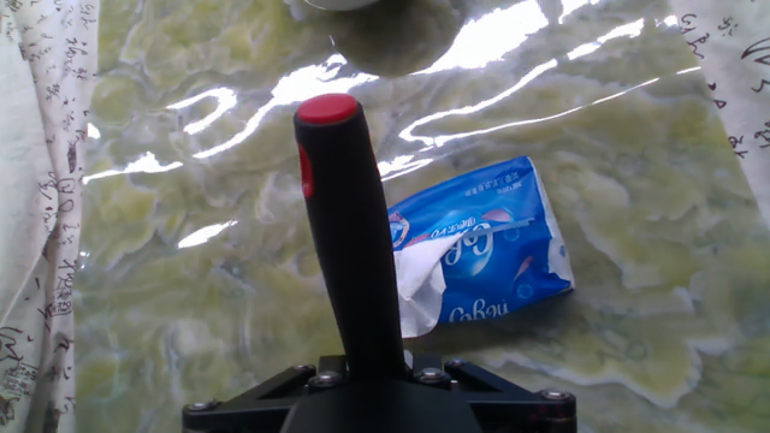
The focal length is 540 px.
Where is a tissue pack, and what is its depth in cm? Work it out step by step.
Pixel: (493, 265)
Endpoints: (447, 181), (493, 317)
Size in the image = sqrt((493 - 447)^2 + (317 - 181)^2) = 144 px
Actual size: about 10.6 cm
Depth = focal length * actual size / size in the image = 540 * 10.6 / 144 = 39.8 cm
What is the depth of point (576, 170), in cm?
41.1
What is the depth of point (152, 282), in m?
0.54
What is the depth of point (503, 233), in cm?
36.7
